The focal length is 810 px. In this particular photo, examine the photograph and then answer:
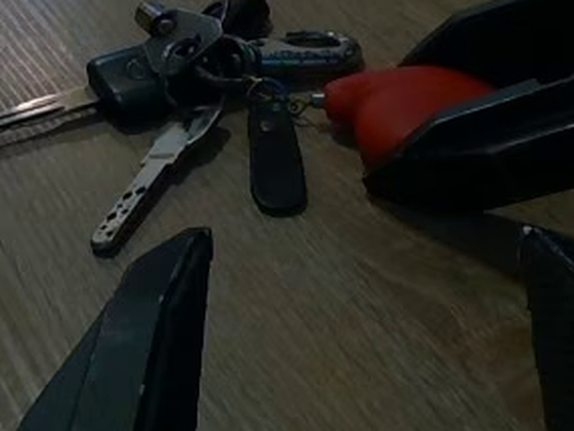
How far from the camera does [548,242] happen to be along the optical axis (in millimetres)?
99

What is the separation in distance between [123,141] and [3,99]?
0.150 feet

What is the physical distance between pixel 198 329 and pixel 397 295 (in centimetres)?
10.3

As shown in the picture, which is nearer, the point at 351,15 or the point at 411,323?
the point at 411,323

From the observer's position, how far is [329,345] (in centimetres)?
18.5

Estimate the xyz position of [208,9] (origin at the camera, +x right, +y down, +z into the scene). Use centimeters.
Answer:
(-2.7, -7.2, 27.6)

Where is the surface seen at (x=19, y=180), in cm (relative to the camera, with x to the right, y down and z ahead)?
(-7.4, -1.0, 22.4)

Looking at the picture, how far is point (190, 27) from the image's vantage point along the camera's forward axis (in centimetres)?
25.5

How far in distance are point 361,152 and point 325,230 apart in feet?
0.09

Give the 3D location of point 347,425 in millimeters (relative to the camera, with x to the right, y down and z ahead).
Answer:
(13, 44, 170)

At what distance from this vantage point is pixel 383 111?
21.5 cm

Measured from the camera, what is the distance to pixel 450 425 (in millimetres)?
170

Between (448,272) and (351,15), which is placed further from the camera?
(351,15)

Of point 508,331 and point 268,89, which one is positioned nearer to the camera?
point 508,331

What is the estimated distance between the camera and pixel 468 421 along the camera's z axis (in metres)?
0.17

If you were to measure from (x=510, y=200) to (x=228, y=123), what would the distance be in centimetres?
9.1

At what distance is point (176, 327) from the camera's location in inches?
3.39

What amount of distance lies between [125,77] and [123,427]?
0.607 ft

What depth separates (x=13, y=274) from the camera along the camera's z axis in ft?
0.66

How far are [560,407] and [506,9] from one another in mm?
144

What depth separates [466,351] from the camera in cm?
18.3
